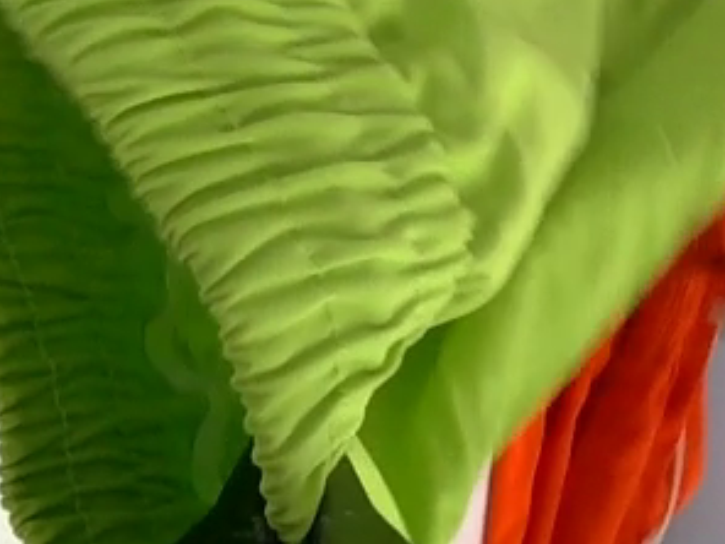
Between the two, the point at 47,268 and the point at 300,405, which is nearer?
the point at 300,405

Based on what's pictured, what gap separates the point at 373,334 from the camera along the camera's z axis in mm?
119

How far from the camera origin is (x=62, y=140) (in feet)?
0.554

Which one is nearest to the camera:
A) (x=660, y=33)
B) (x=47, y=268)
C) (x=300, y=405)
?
(x=300, y=405)

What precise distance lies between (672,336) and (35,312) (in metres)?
0.446

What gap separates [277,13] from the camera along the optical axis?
0.136m

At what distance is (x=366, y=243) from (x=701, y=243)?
53.8cm

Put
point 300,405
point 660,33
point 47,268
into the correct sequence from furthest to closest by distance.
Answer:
point 660,33, point 47,268, point 300,405

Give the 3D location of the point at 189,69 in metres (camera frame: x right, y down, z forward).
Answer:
(-0.022, -0.026, 0.123)

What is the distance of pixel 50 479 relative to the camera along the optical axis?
150mm

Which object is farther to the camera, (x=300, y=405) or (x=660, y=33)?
(x=660, y=33)

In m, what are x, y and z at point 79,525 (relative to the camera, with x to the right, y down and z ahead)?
(-0.045, 0.040, 0.148)

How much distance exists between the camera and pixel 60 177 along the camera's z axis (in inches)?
6.60

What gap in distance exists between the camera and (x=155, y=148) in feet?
0.378

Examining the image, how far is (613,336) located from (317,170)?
1.454ft

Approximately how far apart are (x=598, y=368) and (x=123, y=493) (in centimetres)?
42.1

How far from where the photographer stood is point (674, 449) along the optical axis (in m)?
0.693

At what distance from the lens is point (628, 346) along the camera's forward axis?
53.9 centimetres

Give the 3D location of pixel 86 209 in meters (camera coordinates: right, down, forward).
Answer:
(-0.049, -0.011, 0.167)

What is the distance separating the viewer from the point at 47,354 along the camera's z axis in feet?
0.518

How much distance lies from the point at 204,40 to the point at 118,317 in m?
0.057
